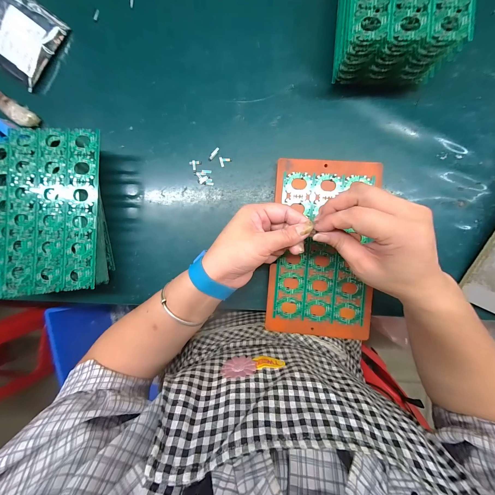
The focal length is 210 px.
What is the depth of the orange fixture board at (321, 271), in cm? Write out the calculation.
Endpoints: (330, 160), (317, 335)
True size ≈ 24.1 cm
Size in the image = sqrt((330 - 317)^2 + (335 - 160)^2) = 175 px
Distance = focal length * true size / size in the image = 210 * 24.1 / 175 = 28.9 cm
